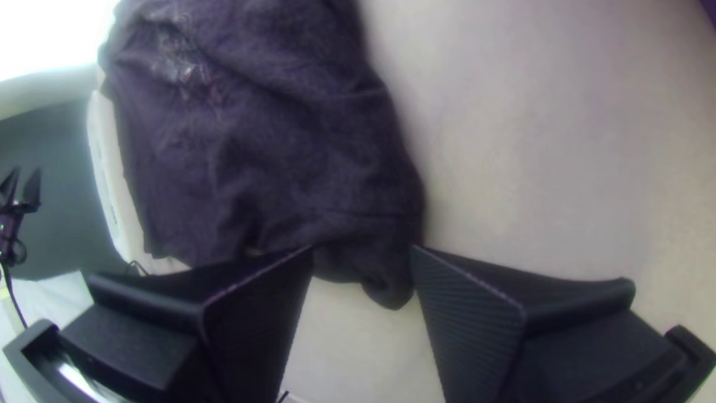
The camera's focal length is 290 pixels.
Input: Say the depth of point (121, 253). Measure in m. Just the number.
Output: 0.787
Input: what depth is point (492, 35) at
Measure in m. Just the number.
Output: 0.101
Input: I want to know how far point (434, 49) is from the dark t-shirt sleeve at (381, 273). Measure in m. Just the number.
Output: 0.110
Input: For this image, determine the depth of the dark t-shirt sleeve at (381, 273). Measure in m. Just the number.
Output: 0.143
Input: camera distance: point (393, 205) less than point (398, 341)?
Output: yes
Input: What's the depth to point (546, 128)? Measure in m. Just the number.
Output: 0.103
